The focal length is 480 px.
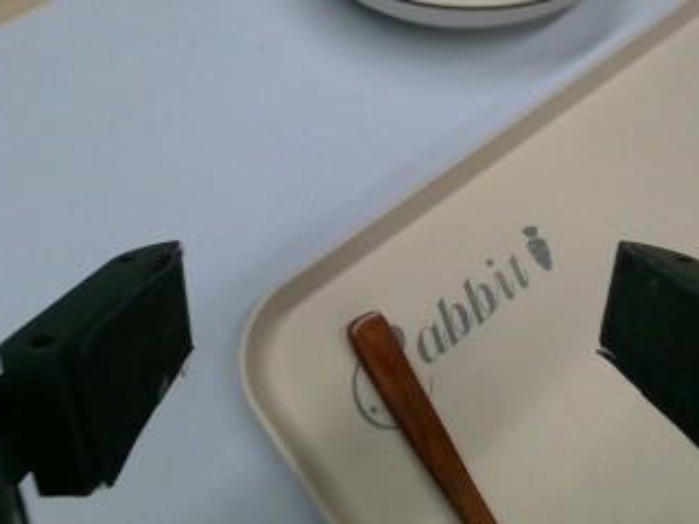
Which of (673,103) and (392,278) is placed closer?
(392,278)

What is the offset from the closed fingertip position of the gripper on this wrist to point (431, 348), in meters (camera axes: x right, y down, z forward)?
(0.017, 0.030, 0.063)

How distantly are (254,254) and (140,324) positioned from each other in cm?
11.8

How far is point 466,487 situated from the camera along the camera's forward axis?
0.153 meters

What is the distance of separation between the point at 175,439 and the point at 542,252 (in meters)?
0.154

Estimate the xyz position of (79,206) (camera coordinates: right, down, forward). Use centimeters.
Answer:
(-11.6, -2.4, 20.7)

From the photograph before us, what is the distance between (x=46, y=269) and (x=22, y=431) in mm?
154

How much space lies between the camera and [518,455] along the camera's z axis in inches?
6.21

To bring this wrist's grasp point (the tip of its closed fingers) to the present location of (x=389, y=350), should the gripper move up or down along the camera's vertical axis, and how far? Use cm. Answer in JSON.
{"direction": "down", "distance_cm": 3.0}

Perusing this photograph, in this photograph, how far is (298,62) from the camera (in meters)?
0.237

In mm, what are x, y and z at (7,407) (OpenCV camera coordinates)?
(-45, 19, 64)

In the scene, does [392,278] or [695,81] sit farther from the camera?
[695,81]

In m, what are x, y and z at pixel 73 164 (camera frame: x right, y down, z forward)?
(-0.125, -0.044, 0.217)

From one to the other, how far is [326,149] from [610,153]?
12.6cm

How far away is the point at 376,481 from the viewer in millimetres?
156

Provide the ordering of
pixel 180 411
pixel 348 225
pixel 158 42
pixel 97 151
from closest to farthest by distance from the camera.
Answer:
pixel 180 411 → pixel 348 225 → pixel 97 151 → pixel 158 42

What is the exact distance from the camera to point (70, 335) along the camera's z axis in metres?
0.065

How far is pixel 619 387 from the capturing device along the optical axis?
16.5 cm

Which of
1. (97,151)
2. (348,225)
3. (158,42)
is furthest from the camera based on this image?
(158,42)

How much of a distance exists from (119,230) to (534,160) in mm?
180

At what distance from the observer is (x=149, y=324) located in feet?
0.264

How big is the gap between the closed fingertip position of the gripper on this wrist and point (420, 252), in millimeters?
80

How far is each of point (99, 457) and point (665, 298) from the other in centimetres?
9.3

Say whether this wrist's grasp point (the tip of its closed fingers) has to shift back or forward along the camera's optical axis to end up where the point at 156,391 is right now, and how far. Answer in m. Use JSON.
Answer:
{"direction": "back", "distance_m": 0.029}

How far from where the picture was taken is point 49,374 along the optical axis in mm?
62

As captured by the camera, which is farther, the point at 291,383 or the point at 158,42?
the point at 158,42

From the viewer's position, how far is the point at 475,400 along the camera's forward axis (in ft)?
0.543
